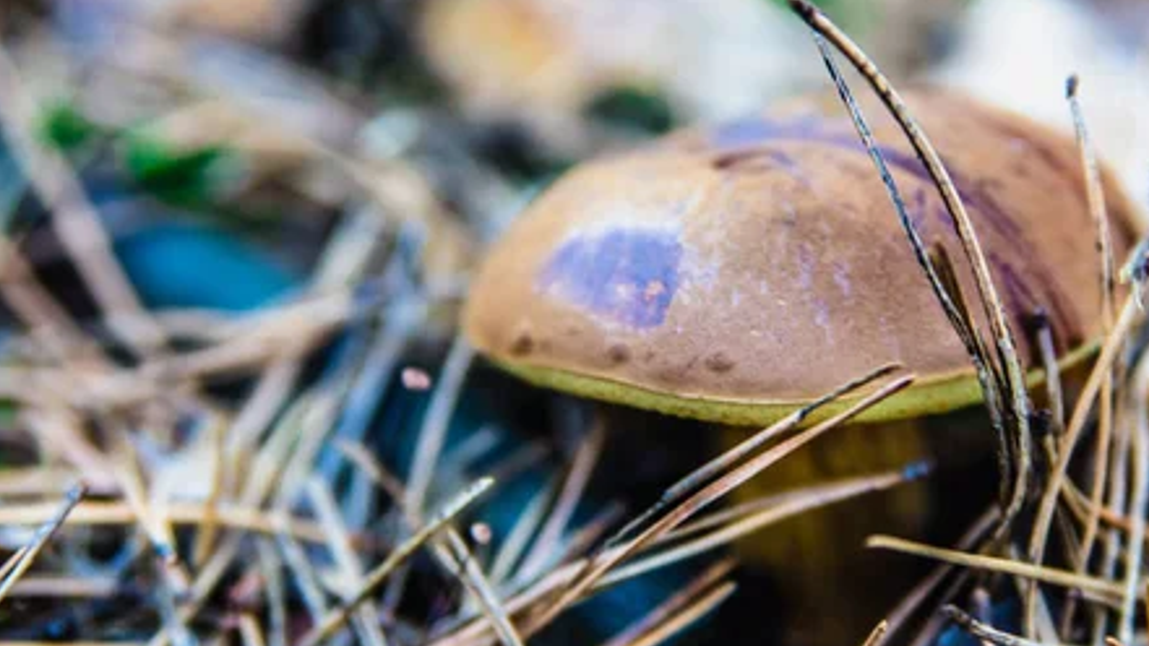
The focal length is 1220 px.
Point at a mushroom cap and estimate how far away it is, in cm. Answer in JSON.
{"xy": [793, 264], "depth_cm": 10.3}
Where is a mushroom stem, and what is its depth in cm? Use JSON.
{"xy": [837, 535], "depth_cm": 12.3}
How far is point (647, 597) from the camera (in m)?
0.12
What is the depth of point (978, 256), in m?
0.10
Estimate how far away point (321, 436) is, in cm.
14.0
